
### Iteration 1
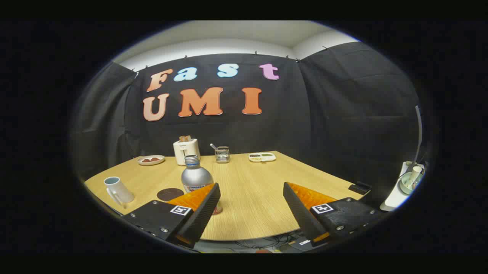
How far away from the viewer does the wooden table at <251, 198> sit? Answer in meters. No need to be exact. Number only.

0.28

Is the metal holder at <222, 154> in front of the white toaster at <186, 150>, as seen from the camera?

No

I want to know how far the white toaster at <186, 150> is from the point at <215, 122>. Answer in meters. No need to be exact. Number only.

0.43

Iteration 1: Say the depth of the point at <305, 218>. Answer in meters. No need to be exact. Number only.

0.07

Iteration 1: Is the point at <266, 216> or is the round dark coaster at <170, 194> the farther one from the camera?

round dark coaster at <170, 194>


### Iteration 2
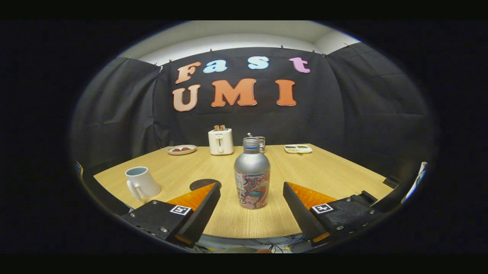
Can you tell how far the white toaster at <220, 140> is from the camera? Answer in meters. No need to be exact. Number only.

0.61

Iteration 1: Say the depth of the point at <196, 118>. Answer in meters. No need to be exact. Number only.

0.92


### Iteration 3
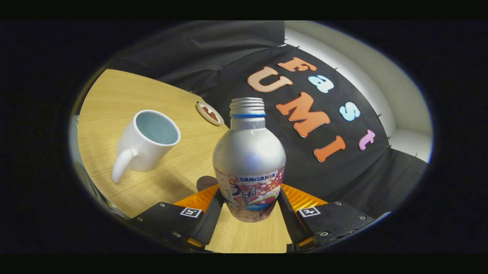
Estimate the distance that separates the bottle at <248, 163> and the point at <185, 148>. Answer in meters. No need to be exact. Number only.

0.27

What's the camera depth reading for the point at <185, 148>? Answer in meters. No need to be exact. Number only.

0.31

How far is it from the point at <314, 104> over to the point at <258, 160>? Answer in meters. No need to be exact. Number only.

0.99


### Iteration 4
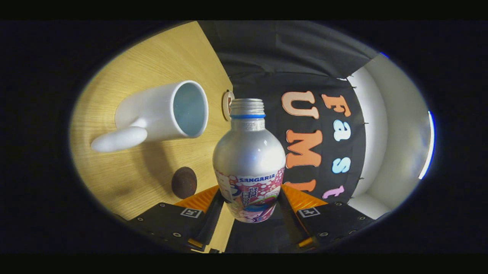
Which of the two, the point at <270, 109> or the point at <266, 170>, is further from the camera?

point at <270, 109>

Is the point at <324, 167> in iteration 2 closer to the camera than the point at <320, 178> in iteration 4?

Yes

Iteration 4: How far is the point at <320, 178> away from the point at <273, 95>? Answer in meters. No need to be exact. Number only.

0.95

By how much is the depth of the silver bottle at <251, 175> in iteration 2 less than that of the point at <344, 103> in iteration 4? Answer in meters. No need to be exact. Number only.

0.84

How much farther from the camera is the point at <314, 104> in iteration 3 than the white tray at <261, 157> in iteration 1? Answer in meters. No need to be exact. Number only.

0.18

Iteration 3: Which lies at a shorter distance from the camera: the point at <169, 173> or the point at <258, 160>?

point at <258, 160>

